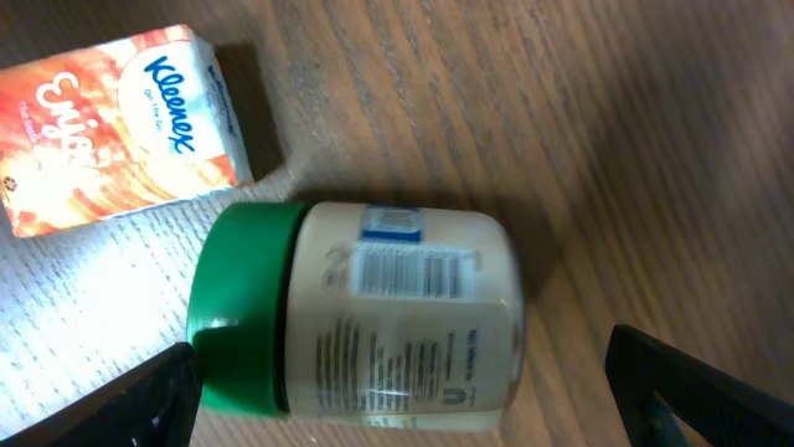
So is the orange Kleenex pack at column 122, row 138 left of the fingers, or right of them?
left
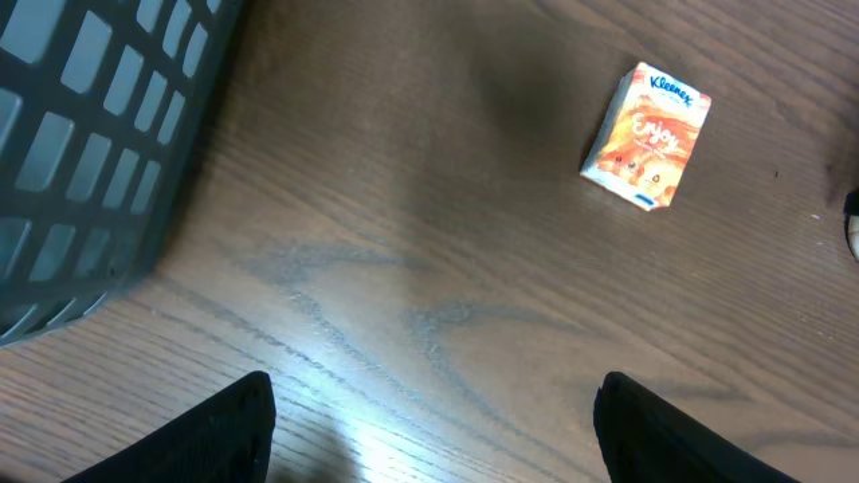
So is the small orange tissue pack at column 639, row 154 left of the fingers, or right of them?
right
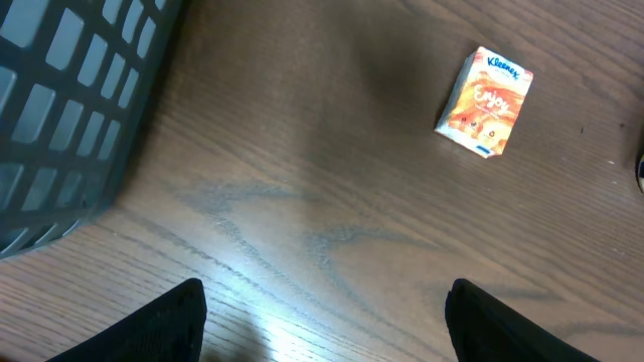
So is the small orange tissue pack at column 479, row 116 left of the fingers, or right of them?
right
